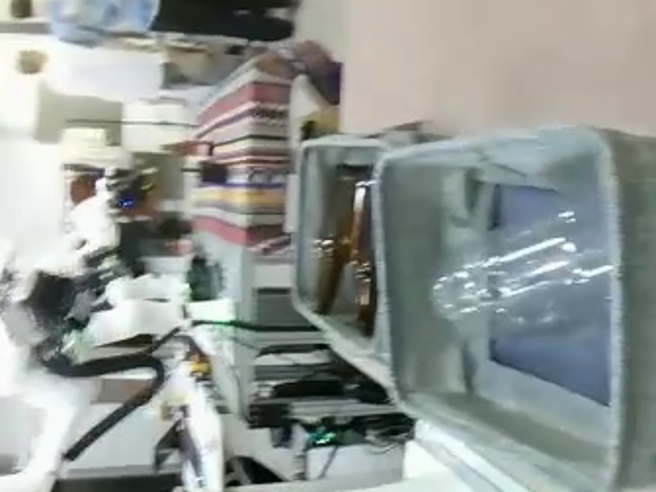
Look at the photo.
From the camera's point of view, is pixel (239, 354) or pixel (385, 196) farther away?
Pixel (239, 354).
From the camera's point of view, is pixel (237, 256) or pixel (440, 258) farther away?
Pixel (237, 256).
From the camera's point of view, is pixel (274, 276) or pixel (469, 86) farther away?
Pixel (274, 276).
